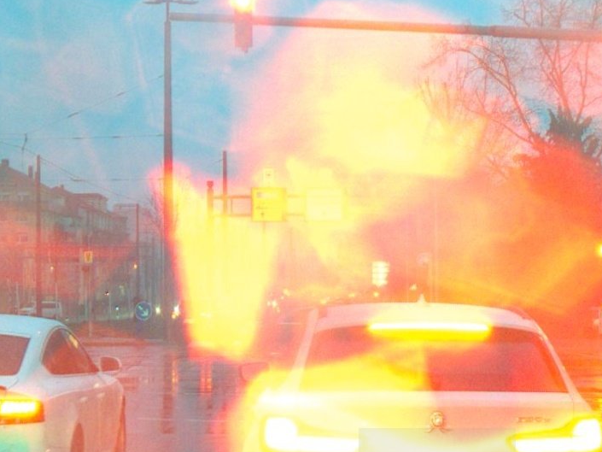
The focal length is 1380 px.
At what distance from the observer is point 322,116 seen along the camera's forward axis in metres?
72.8

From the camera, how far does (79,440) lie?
355 inches

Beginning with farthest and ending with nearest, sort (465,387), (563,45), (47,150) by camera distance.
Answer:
1. (47,150)
2. (563,45)
3. (465,387)

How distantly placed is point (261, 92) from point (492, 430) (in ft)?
220

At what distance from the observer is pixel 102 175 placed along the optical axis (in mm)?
52491

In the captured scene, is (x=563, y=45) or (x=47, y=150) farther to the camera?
(x=47, y=150)

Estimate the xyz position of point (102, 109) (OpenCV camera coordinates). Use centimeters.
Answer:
(-682, -378, 4807)

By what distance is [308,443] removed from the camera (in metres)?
6.17

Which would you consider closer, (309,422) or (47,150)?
(309,422)

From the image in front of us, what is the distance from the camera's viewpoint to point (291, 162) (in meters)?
73.0

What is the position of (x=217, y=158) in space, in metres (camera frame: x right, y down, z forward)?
(-4.38, -3.34, 72.83)

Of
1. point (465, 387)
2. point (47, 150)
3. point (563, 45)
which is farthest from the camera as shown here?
point (47, 150)

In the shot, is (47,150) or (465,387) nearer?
(465,387)

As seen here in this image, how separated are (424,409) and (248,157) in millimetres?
66968

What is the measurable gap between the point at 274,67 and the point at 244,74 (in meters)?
1.57

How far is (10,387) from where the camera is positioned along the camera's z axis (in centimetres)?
867

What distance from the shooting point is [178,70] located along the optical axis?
72378 millimetres

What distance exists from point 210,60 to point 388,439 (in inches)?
2639

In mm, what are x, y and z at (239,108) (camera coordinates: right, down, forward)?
(-3173, -5848, 72768)

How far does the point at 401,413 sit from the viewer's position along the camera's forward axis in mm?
6131

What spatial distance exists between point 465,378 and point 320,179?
2633 inches

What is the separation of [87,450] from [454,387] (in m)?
3.54

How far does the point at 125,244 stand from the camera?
52606mm
